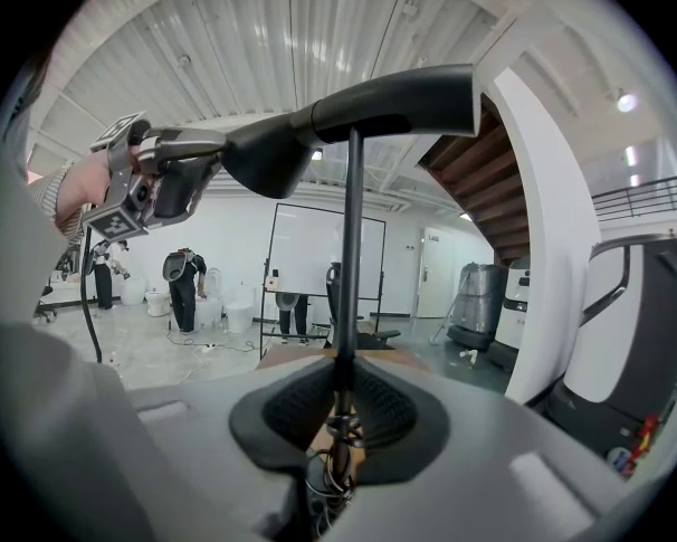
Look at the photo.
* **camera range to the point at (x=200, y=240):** 2.87 m
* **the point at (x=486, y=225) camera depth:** 2.07 m
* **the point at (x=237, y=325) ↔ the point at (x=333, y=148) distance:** 3.07 m
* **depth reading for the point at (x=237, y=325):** 2.38 m
